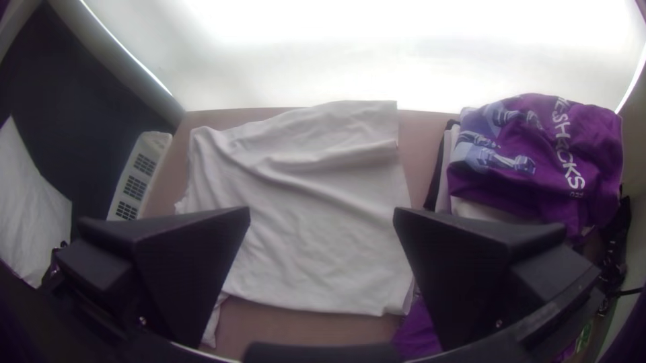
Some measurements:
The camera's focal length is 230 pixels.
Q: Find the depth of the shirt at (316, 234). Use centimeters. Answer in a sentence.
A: The shirt at (316, 234) lies at roughly 39.6cm from the camera.
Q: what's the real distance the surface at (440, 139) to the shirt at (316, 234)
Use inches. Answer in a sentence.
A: The real-world distance between the surface at (440, 139) and the shirt at (316, 234) is approximately 11.4in.
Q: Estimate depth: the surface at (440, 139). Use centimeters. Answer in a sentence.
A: The range from the camera to the surface at (440, 139) is 39.6cm.
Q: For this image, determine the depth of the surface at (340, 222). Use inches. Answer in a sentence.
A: Seen from the camera, the surface at (340, 222) lies at a depth of 15.5in.
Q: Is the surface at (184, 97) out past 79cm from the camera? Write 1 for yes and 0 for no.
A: 1
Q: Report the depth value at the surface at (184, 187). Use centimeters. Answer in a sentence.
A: Seen from the camera, the surface at (184, 187) lies at a depth of 59.4cm.
